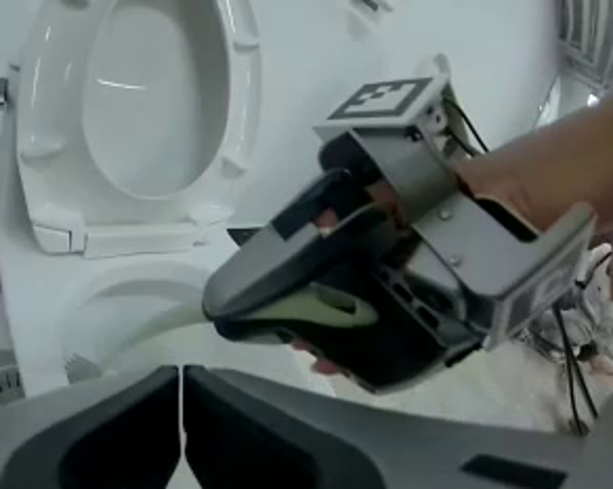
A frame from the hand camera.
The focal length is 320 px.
The z-distance from the camera to pixel x=148, y=286 is 453 mm.
Of pixel x=332, y=271 and pixel x=150, y=393, the lower depth value goes to pixel x=150, y=393.
As the crow flies, pixel x=200, y=139 to pixel x=148, y=286 is 248 mm.
In this image, the depth of pixel x=200, y=139 is roughly 444 mm.
